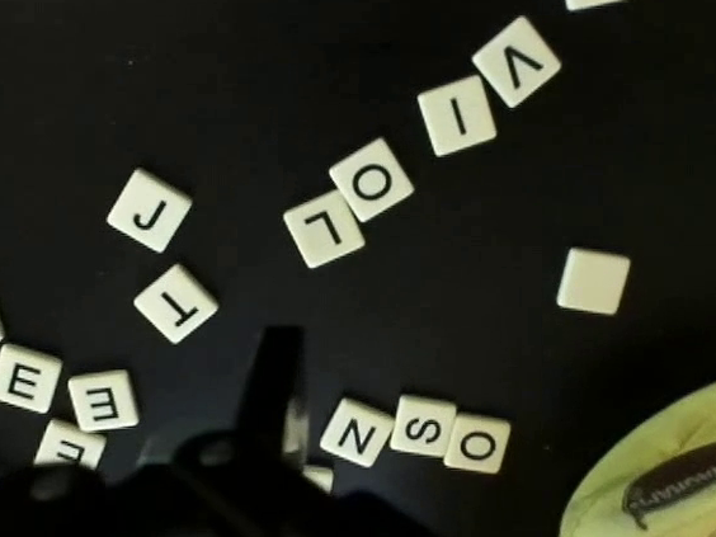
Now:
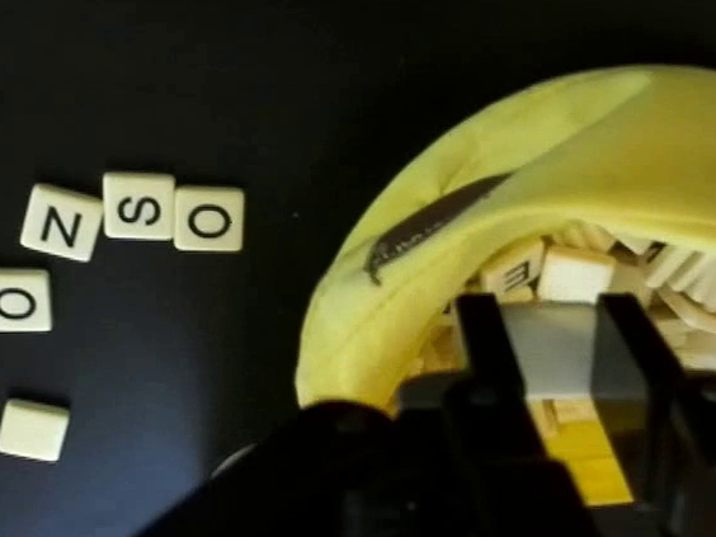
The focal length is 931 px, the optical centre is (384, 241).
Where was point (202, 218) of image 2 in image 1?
[472, 443]
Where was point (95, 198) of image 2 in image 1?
[389, 416]
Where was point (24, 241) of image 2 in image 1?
[323, 445]
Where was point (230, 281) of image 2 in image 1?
[479, 497]
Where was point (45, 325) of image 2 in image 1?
hidden
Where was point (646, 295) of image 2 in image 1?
out of view
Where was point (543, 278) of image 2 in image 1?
out of view
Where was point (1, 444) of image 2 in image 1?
out of view
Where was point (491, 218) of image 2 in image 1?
out of view
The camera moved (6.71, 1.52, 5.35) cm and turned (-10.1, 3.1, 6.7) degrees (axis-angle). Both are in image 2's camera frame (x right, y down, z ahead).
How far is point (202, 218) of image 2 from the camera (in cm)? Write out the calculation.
Same point in image 1: (472, 443)
Lens distortion: small
With the camera's turn undone = (472, 443) rotated by (10.1, -3.1, -6.7) degrees = (433, 267)
Disparity in x = 433 − 202 = 231 px
Pixels from centre = 433 − 384 = 49 px
Depth = (focal length × move right − pixels from centre × move ahead) ÷ disparity = (931 × 6.71 − 49 × 5.35) ÷ 231 = (6247.01 − 262.15) ÷ 231 = 5984.86 ÷ 231 = 25.9 cm
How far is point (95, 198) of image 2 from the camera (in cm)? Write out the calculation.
Same point in image 1: (389, 416)
Lens distortion: small
With the camera's turn undone = (389, 416) rotated by (10.1, -3.1, -6.7) degrees = (349, 251)
Disparity in x = 349 − 95 = 254 px
Pixels from centre = 349 − 384 = -35 px
Depth = (focal length × move right − pixels from centre × move ahead) ÷ disparity = (931 × 6.71 − (-35) × 5.35) ÷ 254 = (6247.01 − (-187.25)) ÷ 254 = 6434.26 ÷ 254 = 25.3 cm
